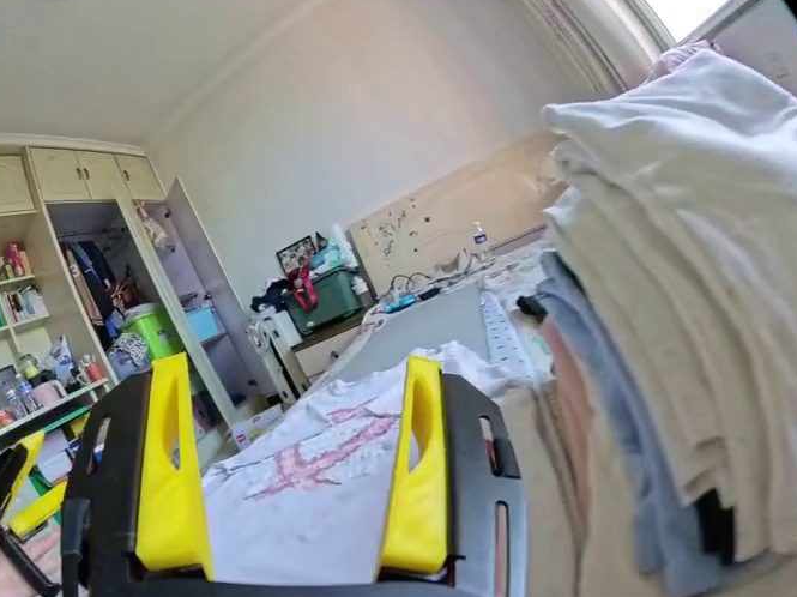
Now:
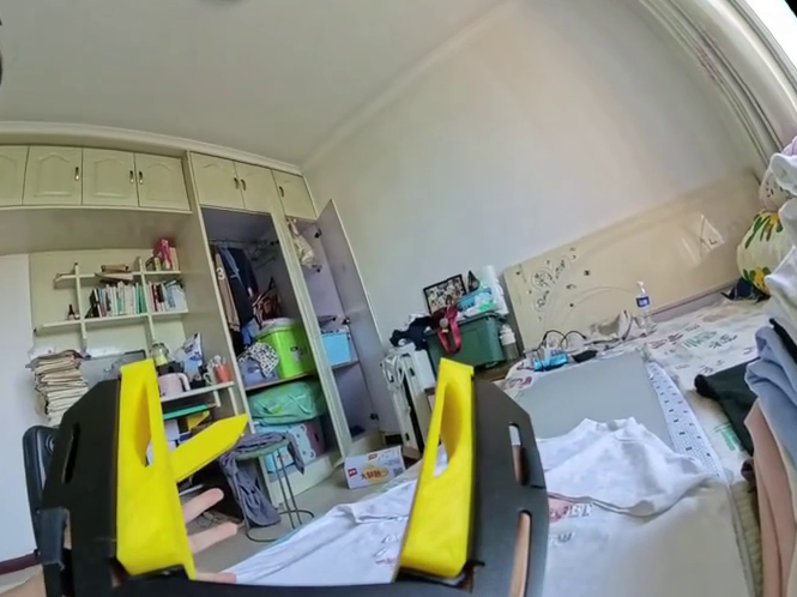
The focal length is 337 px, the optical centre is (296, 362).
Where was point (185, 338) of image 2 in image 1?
[51, 344]
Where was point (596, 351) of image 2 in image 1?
[440, 288]
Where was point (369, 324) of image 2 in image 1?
[229, 295]
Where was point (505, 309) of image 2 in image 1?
[354, 262]
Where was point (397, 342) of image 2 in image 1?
[257, 307]
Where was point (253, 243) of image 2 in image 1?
[103, 233]
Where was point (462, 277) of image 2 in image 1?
[311, 238]
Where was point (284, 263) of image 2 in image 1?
[137, 248]
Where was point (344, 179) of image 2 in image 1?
[189, 155]
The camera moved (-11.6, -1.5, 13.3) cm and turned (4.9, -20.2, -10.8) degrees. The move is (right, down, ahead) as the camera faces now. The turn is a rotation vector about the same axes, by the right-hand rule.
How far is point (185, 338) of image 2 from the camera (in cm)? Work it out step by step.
Same point in image 1: (51, 344)
Lens distortion: too large to triangulate
Depth by eye ≈ 394.3 cm
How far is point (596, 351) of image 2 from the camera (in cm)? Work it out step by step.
Same point in image 1: (440, 288)
Lens distortion: too large to triangulate
Depth by eye ≈ 180.7 cm
